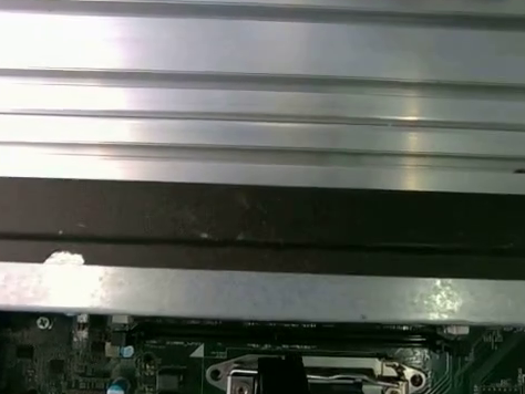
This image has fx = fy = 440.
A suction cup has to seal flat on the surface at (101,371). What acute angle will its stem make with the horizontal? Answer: 86°
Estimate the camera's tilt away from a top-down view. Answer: 2°
